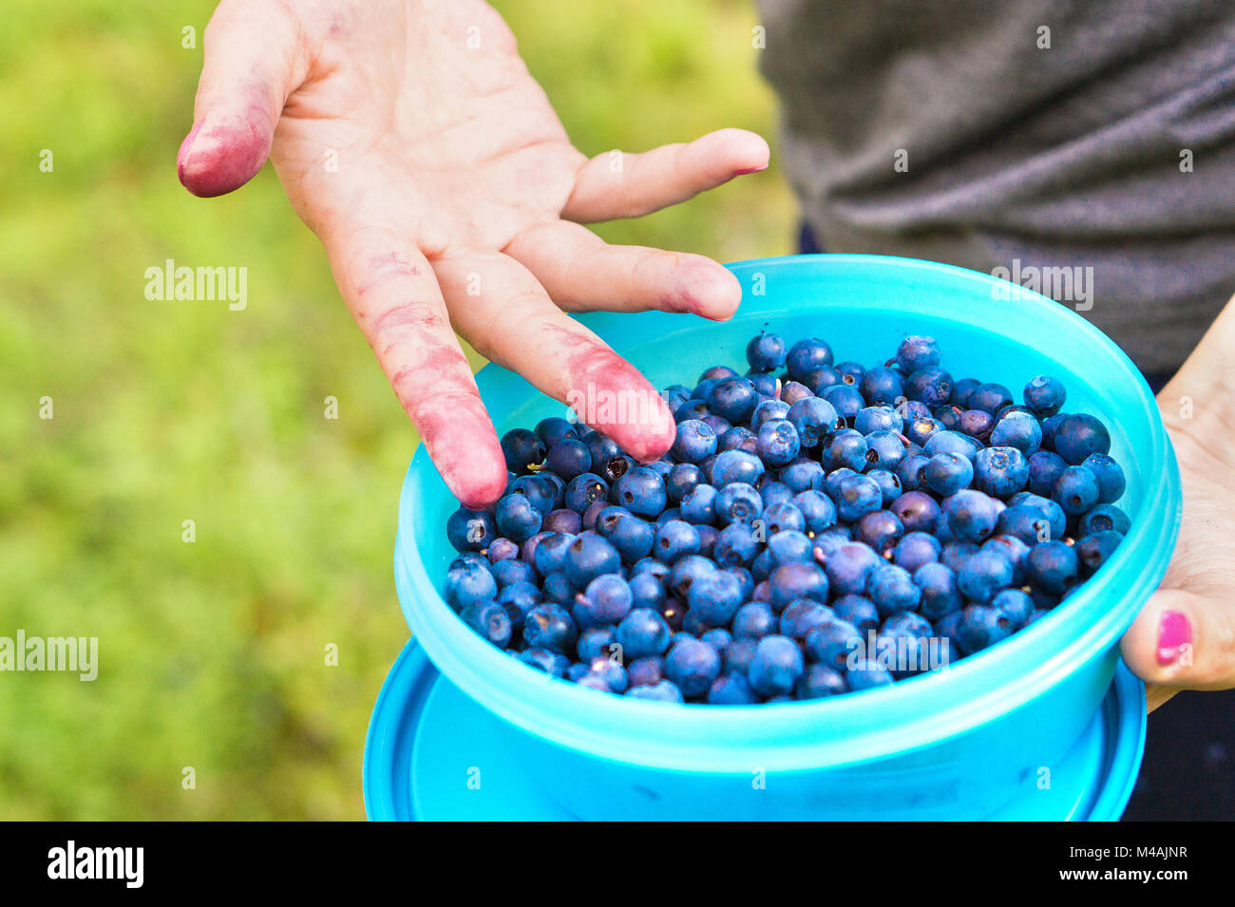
Q1. Let me know the length of the pile of blueberries located at (790, 530). Roughly is fine. Use a full sentence.
A1. The maximum extent of the pile of blueberries located at (790, 530) is roughly 164 millimetres.

Q2. How long is the blue plastic bucket located at (865, 730) from one end to the other? Roughly is fine. Use a full sentence.
A2. The real-world length of the blue plastic bucket located at (865, 730) comes to approximately 185 millimetres.

Q3. For this image, determine the depth of the blue plastic bucket located at (865, 730). Roughly is fine. Use a full sentence.
A3. Measured from the camera, the blue plastic bucket located at (865, 730) is 326 millimetres away.

